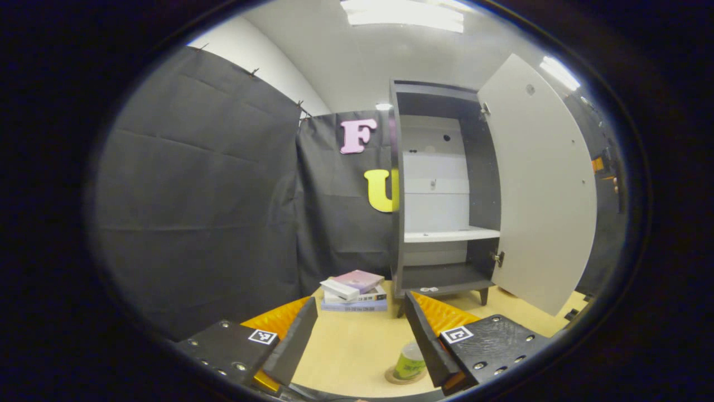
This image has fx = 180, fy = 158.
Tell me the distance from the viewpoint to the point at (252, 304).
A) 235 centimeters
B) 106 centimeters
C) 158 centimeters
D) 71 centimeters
D
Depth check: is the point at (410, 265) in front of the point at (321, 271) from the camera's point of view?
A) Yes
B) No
A
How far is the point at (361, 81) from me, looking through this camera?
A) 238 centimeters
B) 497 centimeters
A
